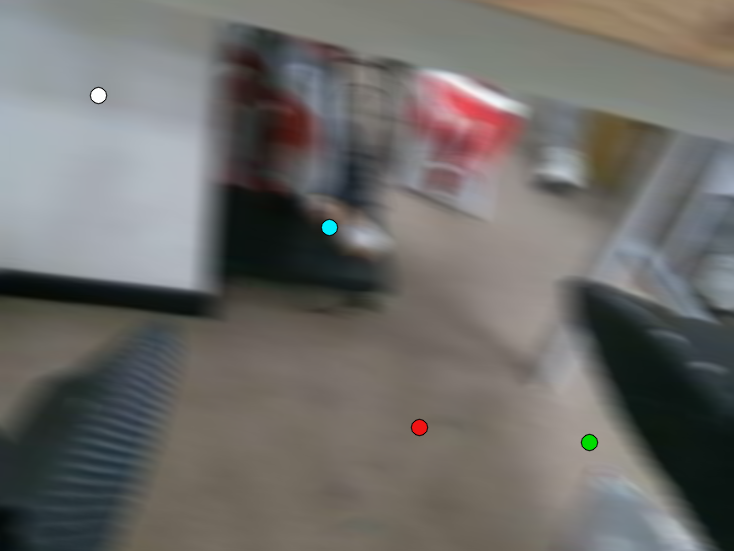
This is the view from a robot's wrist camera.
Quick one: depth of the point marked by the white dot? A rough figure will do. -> 762 mm
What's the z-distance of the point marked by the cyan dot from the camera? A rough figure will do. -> 1214 mm
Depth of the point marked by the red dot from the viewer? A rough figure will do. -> 1006 mm
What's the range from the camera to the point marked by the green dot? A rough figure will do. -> 1119 mm
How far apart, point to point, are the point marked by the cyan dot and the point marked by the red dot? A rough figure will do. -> 439 mm
